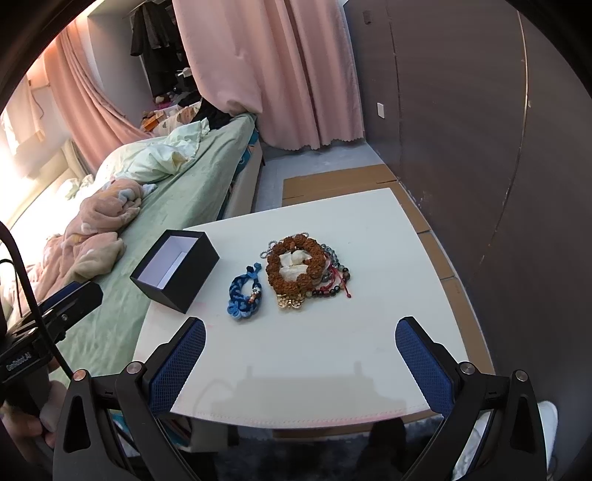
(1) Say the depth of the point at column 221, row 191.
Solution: Roughly 0.739 m.
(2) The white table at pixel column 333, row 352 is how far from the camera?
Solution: Roughly 0.224 m.
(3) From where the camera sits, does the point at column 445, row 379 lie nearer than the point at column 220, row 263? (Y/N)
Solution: Y.
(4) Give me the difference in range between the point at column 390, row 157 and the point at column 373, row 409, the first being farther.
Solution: Roughly 1.031 m.
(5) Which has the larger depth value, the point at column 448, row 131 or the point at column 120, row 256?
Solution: The point at column 448, row 131.
